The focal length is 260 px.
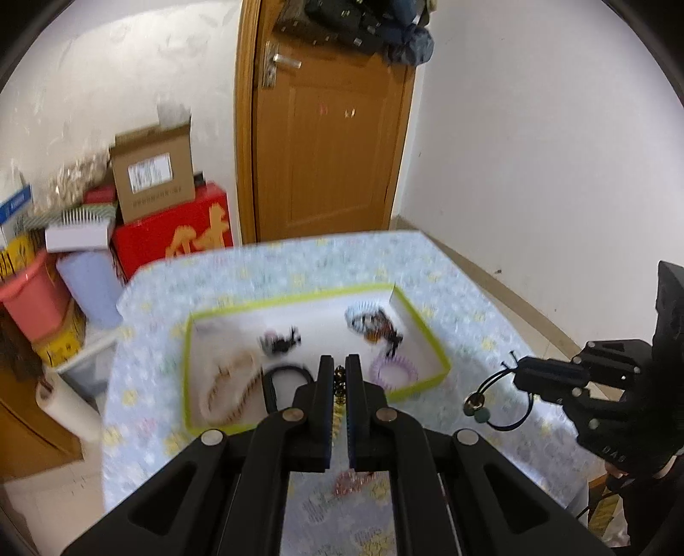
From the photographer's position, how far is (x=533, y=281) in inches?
40.90

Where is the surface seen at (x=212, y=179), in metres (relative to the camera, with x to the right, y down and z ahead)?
(-0.459, -0.416, 0.817)

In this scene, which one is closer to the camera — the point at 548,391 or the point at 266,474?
the point at 266,474

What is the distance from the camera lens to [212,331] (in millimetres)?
306

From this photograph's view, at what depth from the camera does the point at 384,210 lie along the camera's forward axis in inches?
59.31

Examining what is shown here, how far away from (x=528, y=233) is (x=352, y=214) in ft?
3.00

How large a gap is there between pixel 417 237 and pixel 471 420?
0.40 metres

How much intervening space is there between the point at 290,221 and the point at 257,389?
38.36 inches

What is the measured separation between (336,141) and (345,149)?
0.210ft

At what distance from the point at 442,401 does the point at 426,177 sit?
1379mm

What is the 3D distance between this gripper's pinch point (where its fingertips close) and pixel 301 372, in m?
0.15

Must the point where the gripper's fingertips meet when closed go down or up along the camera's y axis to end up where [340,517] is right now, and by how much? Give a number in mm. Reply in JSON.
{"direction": "down", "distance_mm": 160}

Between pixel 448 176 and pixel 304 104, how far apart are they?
835 millimetres

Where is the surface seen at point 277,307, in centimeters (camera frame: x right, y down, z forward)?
(-7.7, 1.7, 32.3)

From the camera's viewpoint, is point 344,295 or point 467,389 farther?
point 344,295

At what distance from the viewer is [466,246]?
1306 mm

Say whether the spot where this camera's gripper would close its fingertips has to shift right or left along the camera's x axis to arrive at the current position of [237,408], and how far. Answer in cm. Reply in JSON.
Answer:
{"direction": "left", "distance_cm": 9.1}

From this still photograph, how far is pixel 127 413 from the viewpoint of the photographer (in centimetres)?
20.1

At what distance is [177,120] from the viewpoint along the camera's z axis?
49.3 cm

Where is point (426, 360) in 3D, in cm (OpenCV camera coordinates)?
(11.0, 8.4, 30.8)

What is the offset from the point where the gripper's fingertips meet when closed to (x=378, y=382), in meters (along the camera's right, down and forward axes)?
(0.044, 0.064, 0.149)

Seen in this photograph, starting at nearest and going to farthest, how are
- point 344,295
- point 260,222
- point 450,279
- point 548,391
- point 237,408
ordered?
1. point 548,391
2. point 237,408
3. point 344,295
4. point 450,279
5. point 260,222

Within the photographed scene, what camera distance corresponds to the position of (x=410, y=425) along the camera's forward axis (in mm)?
73

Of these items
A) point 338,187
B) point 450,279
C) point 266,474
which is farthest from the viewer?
point 338,187

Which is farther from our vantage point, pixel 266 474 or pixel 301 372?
pixel 301 372

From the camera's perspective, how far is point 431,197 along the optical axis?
1372 millimetres

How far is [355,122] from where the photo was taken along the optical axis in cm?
100.4
